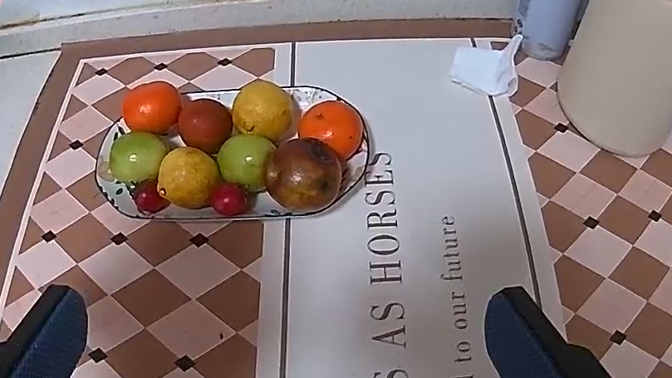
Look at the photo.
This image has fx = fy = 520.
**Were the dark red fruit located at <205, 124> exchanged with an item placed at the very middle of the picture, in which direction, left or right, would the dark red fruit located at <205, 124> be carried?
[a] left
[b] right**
b

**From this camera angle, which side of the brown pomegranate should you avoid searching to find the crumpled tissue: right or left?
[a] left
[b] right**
a

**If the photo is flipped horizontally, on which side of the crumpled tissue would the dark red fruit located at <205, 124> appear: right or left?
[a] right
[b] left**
a

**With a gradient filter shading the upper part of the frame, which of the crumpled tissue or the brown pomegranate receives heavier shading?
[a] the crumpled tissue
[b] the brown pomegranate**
a

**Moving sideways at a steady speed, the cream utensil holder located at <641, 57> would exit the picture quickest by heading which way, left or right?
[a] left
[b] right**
b

